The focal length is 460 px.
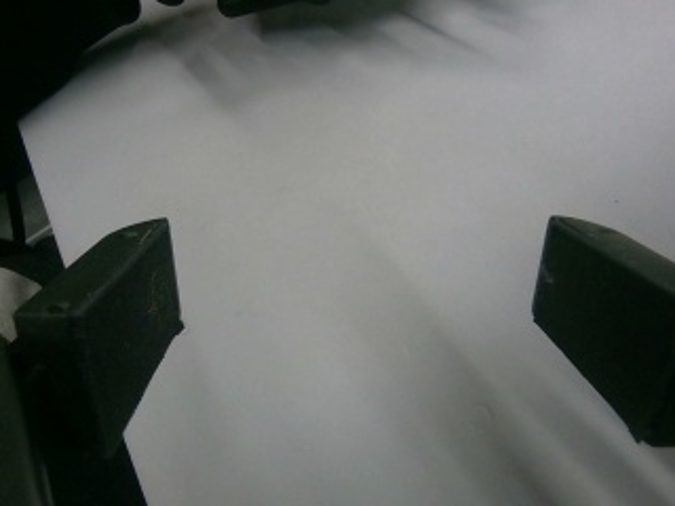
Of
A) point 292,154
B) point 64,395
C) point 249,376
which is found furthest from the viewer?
point 292,154

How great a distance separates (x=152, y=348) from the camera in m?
0.086

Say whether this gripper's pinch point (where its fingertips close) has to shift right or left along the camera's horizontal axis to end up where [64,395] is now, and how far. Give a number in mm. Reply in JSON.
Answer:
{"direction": "left", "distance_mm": 46}

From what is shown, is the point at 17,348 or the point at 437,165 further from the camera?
the point at 437,165

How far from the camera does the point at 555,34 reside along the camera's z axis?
216 millimetres

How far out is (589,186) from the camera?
167mm

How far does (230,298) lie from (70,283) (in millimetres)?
109

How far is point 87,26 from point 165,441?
28.2 centimetres

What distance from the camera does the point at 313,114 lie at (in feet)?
0.751

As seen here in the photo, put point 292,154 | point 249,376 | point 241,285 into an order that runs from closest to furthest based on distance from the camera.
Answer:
point 249,376 < point 241,285 < point 292,154

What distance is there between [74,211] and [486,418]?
220 millimetres

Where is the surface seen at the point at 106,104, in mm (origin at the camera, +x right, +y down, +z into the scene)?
(-148, -95, 288)

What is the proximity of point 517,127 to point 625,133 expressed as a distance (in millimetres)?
38

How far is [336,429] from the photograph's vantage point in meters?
0.144

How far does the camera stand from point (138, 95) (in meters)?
0.284

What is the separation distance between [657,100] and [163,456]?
0.225 metres

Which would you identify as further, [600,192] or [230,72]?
[230,72]

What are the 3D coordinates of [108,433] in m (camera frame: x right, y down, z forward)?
(-0.036, 0.028, 0.070)

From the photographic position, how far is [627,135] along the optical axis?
175 millimetres

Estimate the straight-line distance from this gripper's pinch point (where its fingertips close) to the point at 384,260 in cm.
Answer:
6.2

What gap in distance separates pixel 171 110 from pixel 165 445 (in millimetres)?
189

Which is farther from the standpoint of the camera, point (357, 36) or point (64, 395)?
point (357, 36)

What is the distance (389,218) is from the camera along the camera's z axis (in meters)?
0.183

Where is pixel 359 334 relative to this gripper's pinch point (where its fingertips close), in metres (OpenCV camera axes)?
(0.002, 0.022, 0.046)

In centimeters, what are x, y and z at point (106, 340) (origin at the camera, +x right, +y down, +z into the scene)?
(-3.6, 1.4, 7.0)

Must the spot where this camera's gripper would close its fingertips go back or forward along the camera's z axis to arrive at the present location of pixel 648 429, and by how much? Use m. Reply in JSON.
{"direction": "back", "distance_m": 0.041}

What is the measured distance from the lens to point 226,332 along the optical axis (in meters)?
0.173
